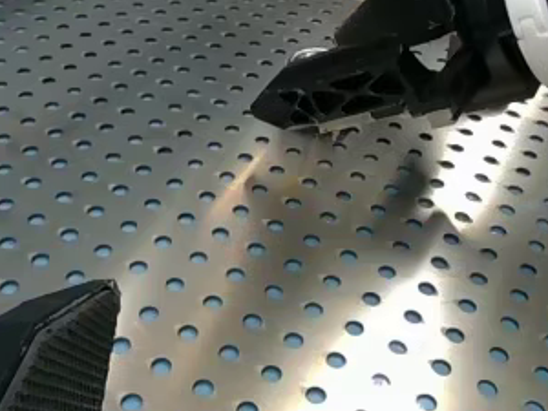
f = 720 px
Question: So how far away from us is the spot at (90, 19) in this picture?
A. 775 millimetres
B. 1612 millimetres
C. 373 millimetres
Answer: C

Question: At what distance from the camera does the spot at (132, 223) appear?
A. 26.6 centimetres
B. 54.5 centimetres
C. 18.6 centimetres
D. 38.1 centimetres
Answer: A

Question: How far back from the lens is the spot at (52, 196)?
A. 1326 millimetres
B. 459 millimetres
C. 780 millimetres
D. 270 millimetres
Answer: D

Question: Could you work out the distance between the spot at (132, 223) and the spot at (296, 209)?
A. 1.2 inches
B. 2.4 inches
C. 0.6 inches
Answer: B

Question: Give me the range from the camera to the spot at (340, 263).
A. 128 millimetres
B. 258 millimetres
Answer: B

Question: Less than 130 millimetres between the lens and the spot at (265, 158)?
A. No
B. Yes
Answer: A

